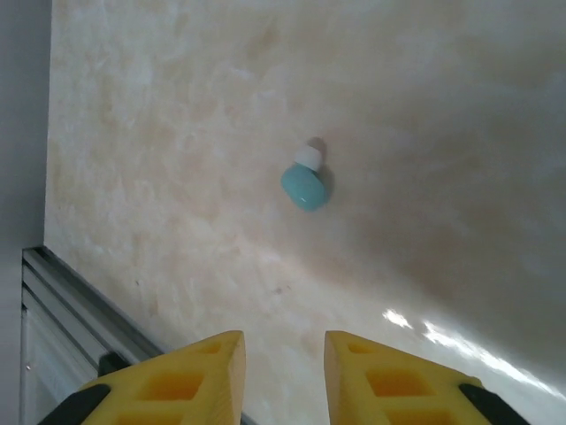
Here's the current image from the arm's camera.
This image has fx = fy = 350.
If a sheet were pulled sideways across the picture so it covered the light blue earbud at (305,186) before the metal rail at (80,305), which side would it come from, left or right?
right
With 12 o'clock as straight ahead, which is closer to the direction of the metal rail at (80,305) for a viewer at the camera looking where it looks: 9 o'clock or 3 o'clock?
9 o'clock
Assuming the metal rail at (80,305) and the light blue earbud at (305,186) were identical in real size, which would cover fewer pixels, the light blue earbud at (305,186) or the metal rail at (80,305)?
the metal rail
